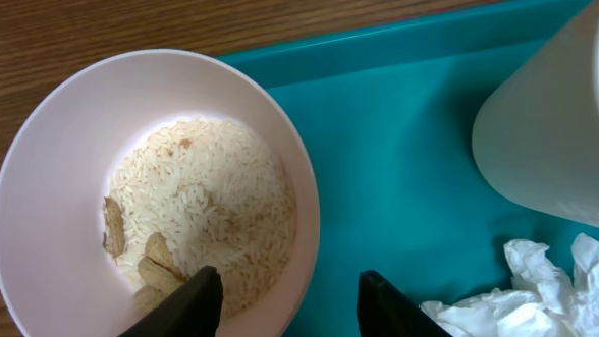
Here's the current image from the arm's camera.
Operator: So how far away from us is the spot at (498, 34) in this picture? (Unit: meters) No need to be exact. Digits only.
Robot: 0.15
Operator: How far into the scene is the teal tray at (401, 115), counting from the camera? (Unit: meters) No need to be exact. Digits only.
Robot: 0.15
Operator: Between the teal tray at (401, 115) and the spot at (498, 34), what's the distance? (Unit: meters) No need to be exact. Digits only.
Robot: 0.05
Operator: What margin of depth does the spot at (552, 242) have over the spot at (34, 155)? (Unit: meters) No need to be exact. Digits only.
Robot: 0.03
Operator: How far would I have to move to get from the spot at (382, 235) to the spot at (34, 155) in a straight line? (Unit: meters) No need to be exact. Digits only.
Robot: 0.14
Operator: What depth would a depth sensor at the camera report for the spot at (468, 290)? (Unit: meters) No need to be exact. Digits only.
Robot: 0.14
Operator: What's the distance to the spot at (127, 299) from the camera position? (Unit: meters) No need to be exact. Digits only.
Robot: 0.13
